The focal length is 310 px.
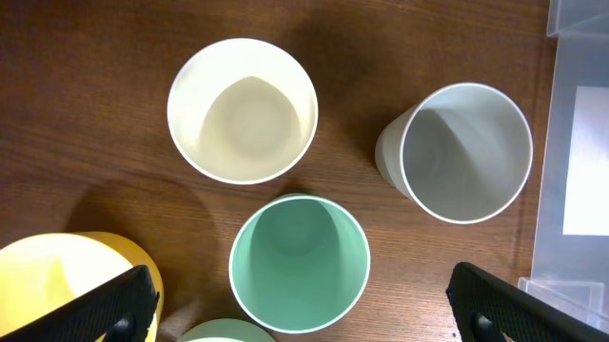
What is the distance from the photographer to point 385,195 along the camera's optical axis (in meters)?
0.254

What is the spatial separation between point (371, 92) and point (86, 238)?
0.748 feet

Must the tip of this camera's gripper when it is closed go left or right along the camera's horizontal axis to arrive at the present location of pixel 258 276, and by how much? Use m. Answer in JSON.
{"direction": "left", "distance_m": 0.030}

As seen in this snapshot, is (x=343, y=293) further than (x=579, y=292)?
No

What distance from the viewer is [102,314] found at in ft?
0.233

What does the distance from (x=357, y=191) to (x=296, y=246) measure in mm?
66

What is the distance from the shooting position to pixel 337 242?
0.224 meters

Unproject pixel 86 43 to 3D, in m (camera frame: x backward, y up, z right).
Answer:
(-0.234, 0.099, -0.168)

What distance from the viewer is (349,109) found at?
0.248 m

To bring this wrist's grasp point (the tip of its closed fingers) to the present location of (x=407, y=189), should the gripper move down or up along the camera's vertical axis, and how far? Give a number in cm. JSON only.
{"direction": "up", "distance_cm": 2.4}

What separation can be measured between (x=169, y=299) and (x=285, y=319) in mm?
125

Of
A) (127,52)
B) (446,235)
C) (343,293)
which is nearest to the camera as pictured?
(343,293)

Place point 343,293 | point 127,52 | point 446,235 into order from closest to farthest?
point 343,293, point 127,52, point 446,235

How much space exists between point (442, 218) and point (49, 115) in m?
0.290

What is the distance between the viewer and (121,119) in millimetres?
239

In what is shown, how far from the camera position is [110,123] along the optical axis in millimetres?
239

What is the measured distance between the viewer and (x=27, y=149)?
23.7cm

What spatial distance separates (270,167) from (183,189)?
94 mm

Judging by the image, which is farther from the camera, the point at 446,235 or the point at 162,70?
the point at 446,235

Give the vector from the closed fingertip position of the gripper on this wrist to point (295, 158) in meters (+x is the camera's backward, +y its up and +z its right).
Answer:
(-0.069, 0.041, -0.004)

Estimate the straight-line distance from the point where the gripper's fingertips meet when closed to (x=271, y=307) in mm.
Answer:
102

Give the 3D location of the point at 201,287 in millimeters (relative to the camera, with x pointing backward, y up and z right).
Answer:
(-251, -94, -85)

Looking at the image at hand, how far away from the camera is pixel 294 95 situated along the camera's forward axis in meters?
0.196

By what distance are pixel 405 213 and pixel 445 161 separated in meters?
0.053

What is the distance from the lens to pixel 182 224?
24.7 cm

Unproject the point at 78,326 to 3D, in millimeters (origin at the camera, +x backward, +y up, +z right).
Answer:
(-64, -33, -48)
